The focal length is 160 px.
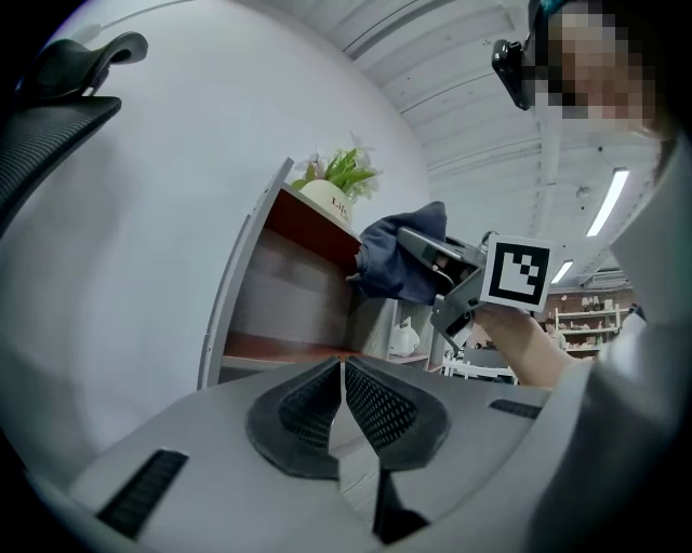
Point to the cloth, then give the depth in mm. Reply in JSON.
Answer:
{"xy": [403, 259], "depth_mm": 223}

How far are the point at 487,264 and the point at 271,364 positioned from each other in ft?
0.80

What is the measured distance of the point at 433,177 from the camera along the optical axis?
64.52 inches

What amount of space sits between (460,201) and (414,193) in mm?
1483

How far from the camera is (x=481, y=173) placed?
132.5cm

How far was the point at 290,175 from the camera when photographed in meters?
0.32

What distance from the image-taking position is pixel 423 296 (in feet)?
0.69

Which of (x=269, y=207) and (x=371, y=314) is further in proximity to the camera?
(x=371, y=314)

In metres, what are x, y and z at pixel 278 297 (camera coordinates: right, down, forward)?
(-0.129, 0.041, 0.307)

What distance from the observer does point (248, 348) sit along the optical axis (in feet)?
0.60

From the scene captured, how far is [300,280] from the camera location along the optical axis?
1.124 ft

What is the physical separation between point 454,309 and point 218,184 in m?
0.42

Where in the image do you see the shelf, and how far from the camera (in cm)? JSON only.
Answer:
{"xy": [288, 292], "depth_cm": 32.2}

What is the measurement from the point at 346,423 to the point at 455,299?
0.50 meters

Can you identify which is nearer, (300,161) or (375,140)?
(300,161)

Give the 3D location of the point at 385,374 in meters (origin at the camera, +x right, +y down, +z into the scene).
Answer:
(0.022, 0.051, 0.077)

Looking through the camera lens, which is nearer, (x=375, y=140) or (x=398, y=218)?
(x=398, y=218)

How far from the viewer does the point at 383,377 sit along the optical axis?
0.245 ft

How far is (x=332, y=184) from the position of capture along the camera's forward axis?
267mm
